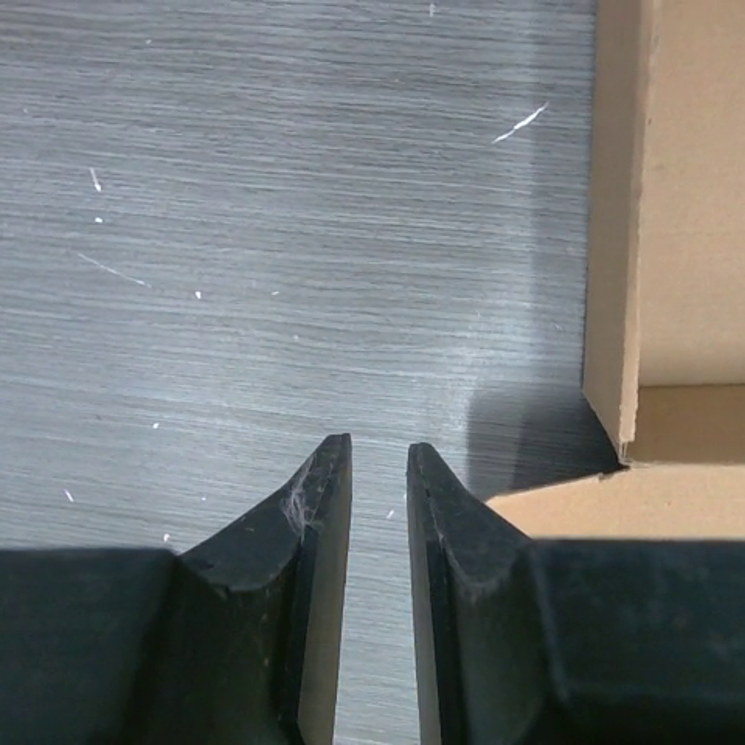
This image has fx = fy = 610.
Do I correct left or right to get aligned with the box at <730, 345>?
right
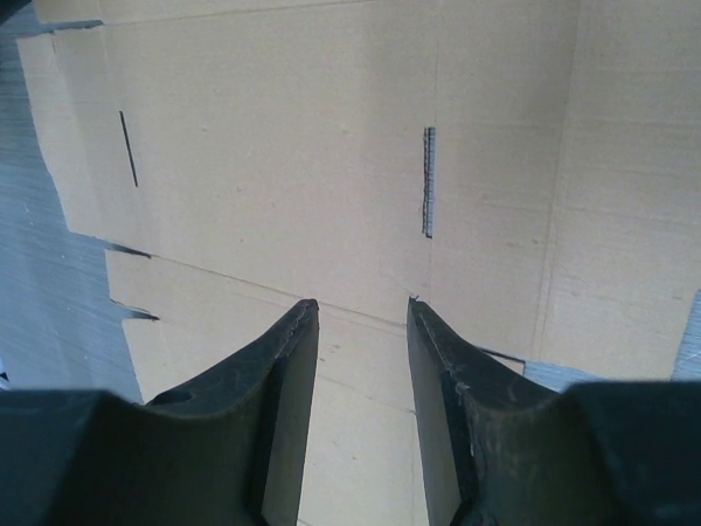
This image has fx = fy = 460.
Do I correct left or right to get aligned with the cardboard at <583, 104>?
right
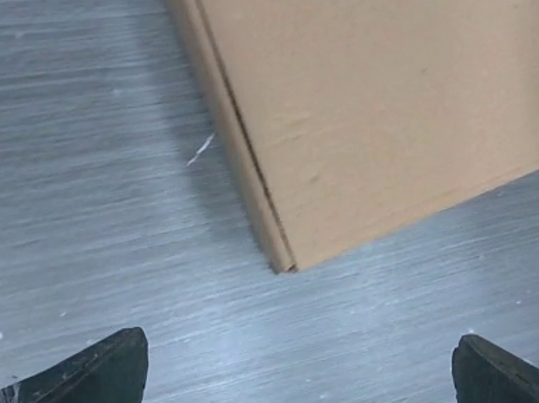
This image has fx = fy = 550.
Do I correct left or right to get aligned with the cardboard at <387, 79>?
right
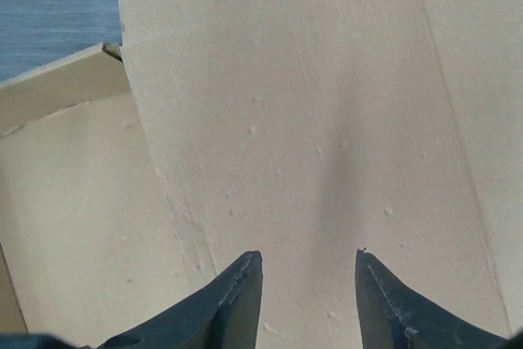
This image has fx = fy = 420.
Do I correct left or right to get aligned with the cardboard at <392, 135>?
right
